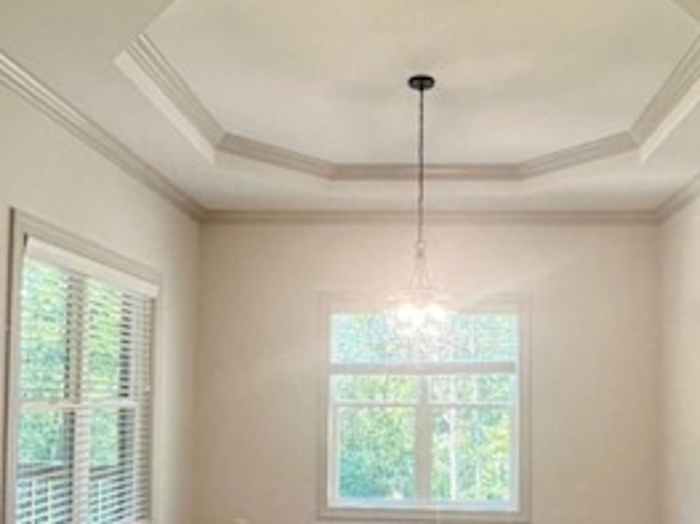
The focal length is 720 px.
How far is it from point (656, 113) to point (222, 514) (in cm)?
382

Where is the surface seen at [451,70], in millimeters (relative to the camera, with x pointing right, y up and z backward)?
(472, 826, -3398)

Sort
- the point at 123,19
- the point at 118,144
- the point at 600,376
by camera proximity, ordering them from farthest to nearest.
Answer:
the point at 600,376
the point at 118,144
the point at 123,19

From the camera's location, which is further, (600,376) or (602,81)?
(600,376)

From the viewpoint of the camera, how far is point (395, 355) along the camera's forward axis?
519 centimetres

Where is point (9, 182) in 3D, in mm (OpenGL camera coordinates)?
(-1354, 286, -3120)

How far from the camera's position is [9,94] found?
124 inches

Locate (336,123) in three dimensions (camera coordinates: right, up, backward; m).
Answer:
(-0.05, 0.70, -4.05)

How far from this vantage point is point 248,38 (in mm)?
3207

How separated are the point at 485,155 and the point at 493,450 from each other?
2.07 metres

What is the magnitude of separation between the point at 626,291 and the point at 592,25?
2582 millimetres

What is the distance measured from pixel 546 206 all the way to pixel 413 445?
76.0 inches

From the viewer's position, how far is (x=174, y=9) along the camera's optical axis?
9.90 feet

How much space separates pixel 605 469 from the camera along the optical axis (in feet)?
15.8

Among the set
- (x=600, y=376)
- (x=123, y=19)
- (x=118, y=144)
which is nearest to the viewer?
(x=123, y=19)

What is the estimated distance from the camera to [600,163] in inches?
167

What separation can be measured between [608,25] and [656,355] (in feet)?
9.11

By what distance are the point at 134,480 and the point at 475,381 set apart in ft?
7.83

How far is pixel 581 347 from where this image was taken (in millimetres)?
5001

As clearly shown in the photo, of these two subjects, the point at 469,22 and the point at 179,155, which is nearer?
the point at 469,22

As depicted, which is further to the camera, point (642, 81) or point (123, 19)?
point (642, 81)

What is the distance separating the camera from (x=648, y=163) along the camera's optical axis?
4.07m

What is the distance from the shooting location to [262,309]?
5346 mm
